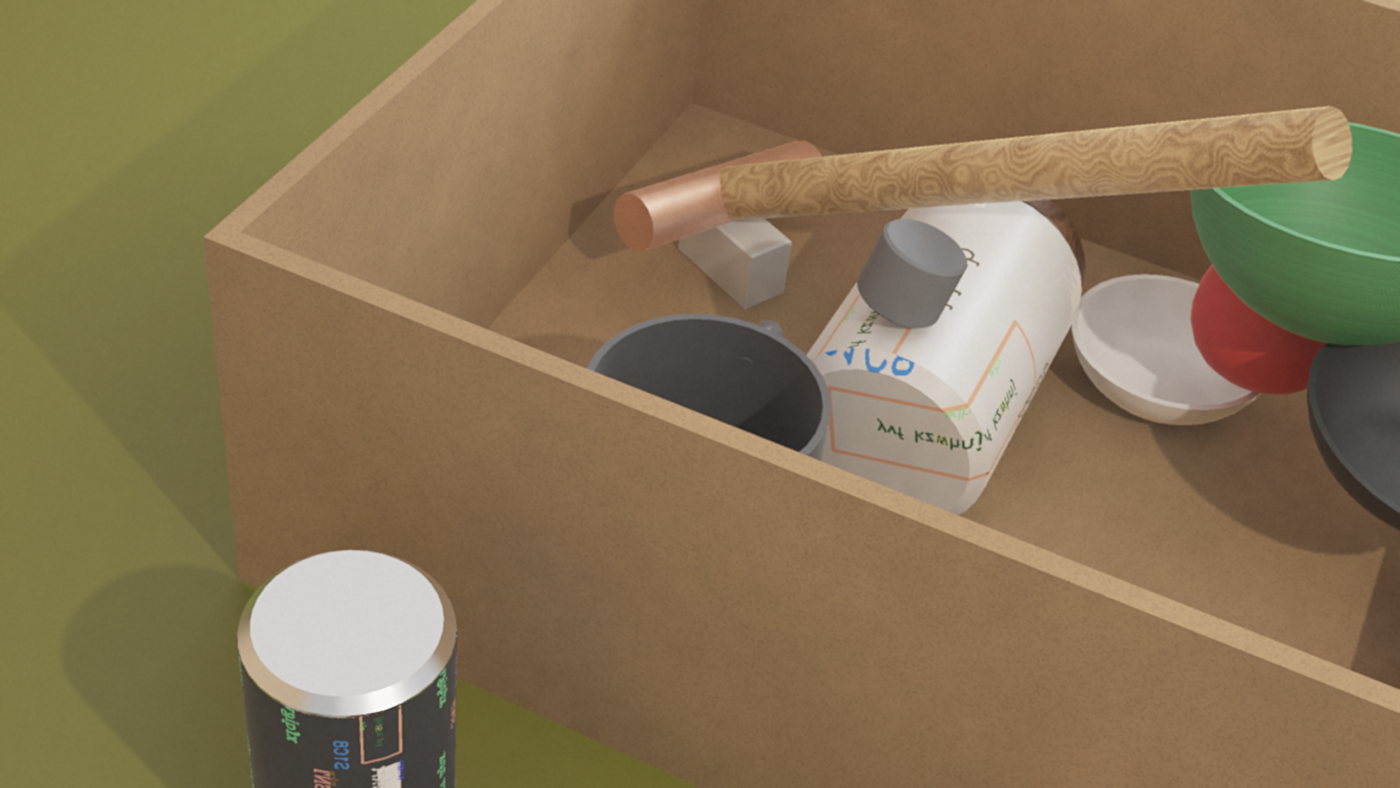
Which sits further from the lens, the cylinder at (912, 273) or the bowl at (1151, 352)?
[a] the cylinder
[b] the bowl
[b] the bowl
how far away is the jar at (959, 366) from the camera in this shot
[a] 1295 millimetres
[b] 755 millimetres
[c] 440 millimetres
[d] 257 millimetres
[b] 755 millimetres
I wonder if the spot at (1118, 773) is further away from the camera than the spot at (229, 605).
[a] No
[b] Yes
[a] No
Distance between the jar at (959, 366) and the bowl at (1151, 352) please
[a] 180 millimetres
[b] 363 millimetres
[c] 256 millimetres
[a] 180 millimetres
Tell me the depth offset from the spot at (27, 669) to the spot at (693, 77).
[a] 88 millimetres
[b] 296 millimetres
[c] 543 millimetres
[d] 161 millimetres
[b] 296 millimetres
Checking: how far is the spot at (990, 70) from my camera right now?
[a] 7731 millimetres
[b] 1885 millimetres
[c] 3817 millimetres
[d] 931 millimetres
[d] 931 millimetres
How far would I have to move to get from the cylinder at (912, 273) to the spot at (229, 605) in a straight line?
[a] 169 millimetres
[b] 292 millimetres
[b] 292 millimetres
